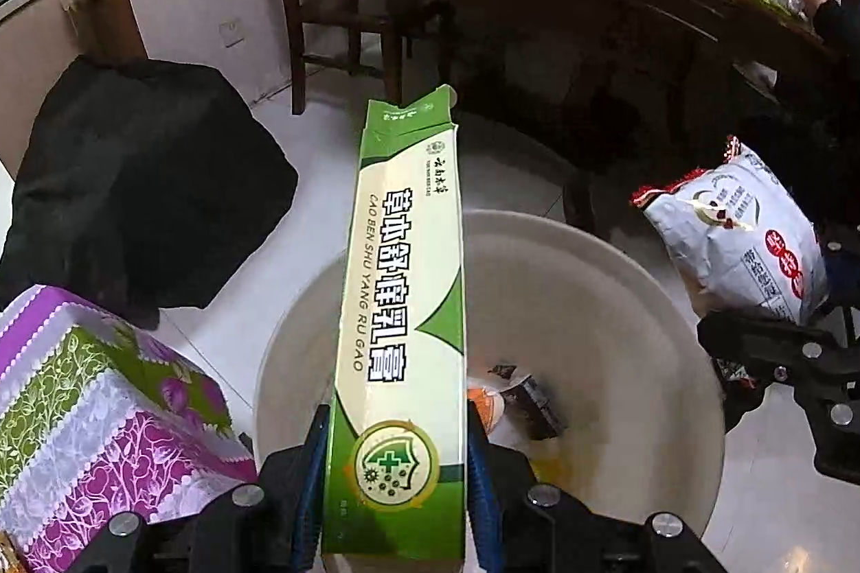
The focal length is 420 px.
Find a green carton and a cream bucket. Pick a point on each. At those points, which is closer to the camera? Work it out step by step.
Green carton: at (404, 335), depth ≈ 10.6 cm
Cream bucket: at (638, 280), depth ≈ 22.3 cm
Depths: 10.6 < 22.3
Closer: green carton
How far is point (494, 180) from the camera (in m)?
1.114
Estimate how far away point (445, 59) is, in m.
1.278
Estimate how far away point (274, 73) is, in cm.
138.6
